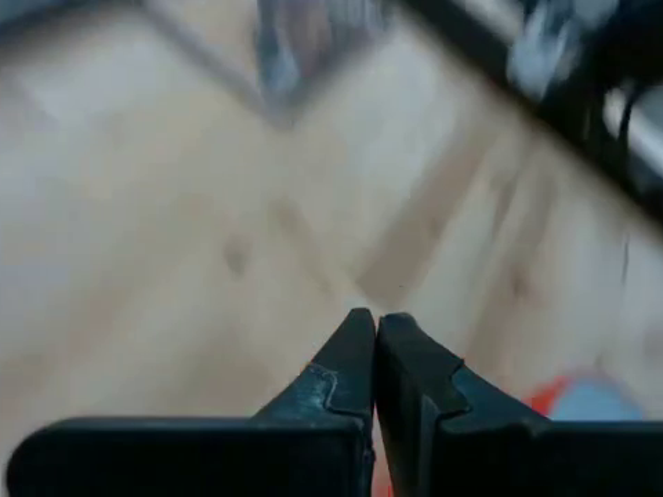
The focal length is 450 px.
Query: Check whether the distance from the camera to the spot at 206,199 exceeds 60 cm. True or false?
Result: false
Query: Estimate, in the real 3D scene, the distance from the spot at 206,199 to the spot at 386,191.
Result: about 14.8 cm
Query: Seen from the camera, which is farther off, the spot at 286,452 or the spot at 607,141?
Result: the spot at 607,141
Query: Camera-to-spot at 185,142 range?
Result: about 32.0 cm
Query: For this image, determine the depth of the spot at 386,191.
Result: about 37.5 cm
